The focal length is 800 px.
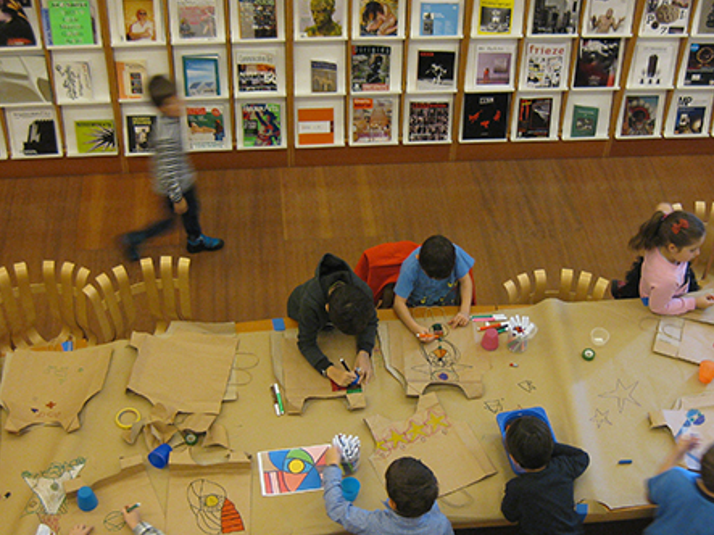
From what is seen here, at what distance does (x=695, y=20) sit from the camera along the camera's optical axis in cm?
549

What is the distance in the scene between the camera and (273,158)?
583 centimetres

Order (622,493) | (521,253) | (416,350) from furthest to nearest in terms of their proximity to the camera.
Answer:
(521,253)
(416,350)
(622,493)

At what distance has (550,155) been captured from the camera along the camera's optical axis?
19.7 ft

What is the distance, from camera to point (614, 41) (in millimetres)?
5574

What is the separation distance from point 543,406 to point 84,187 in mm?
3726

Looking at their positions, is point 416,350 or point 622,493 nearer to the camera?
point 622,493

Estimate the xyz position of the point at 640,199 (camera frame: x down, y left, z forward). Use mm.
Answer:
(-490, -2026, 5597)

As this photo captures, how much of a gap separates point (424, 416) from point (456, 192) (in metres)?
2.73

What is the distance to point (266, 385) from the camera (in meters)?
3.35

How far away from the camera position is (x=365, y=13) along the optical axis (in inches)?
210

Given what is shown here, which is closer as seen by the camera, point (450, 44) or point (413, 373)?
point (413, 373)

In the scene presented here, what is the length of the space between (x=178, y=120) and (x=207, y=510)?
2378 millimetres

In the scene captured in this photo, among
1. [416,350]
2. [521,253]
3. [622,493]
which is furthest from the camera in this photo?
[521,253]

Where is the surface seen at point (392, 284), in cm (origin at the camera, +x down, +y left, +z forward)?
(8, -17, 384)

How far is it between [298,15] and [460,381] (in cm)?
303

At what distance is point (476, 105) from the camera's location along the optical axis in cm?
576

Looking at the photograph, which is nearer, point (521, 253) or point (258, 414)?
point (258, 414)

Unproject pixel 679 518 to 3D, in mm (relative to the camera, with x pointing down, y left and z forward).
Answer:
(882, -1133, 2735)

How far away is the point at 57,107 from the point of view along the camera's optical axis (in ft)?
18.1

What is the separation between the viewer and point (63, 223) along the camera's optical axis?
5.38m

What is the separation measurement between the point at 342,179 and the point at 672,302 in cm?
278

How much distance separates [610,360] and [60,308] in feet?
8.38
